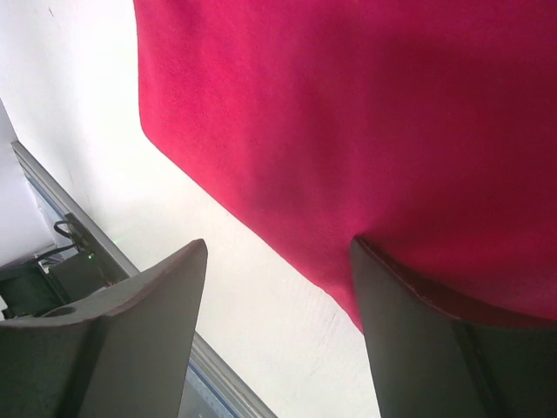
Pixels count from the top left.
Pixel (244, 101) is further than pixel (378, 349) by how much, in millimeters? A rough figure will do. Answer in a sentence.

Relative to pixel (378, 349), pixel (244, 101) is further back by 36 millimeters.

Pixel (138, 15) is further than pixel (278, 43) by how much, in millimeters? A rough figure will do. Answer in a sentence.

Relative to pixel (278, 43), pixel (138, 15) is further back by 39 millimeters.

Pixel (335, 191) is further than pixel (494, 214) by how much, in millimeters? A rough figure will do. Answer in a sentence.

Relative to pixel (494, 214), pixel (335, 191) is further back by 35 millimeters.

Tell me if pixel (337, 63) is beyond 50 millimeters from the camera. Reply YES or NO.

YES

